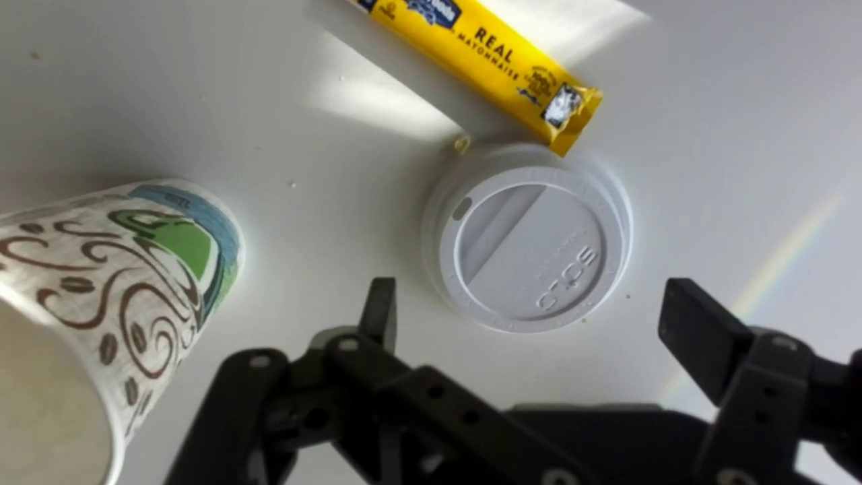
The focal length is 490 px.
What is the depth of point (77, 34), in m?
0.198
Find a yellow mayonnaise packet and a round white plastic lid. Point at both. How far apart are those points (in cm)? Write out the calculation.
Yellow mayonnaise packet: at (459, 34), depth ≈ 18.1 cm
Round white plastic lid: at (528, 221), depth ≈ 21.0 cm
Offset in the image plane ≈ 7.4 cm
Depth offset = 21.0 - 18.1 = 2.9 cm
Total distance = √(offset in the image plane² + depth offset²) = √(7.4² + 2.9²) = 7.9 cm
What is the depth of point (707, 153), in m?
0.203
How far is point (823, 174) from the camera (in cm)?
20.4
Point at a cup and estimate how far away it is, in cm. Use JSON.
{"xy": [121, 258], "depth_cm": 14.6}
